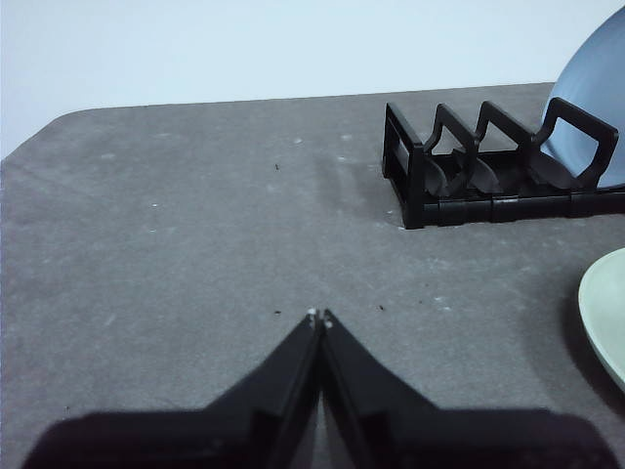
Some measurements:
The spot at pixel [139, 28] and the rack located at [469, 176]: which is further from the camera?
The spot at pixel [139, 28] is farther.
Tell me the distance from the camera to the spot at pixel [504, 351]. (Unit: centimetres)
The camera is 27.5 cm from the spot at pixel [504, 351].
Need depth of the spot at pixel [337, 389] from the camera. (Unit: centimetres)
Depth: 9.0 cm.
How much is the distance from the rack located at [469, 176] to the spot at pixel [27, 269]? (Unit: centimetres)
About 37.2 cm apart.
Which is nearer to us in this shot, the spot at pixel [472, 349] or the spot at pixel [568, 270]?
The nearer one is the spot at pixel [472, 349].
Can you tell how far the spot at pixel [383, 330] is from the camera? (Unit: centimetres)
That's 29.1 cm.
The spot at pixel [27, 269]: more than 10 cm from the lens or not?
Yes
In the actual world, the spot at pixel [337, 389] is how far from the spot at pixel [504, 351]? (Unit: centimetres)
approx 21.9 cm
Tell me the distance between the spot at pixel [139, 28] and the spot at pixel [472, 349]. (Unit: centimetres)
Approximately 66.4 cm.
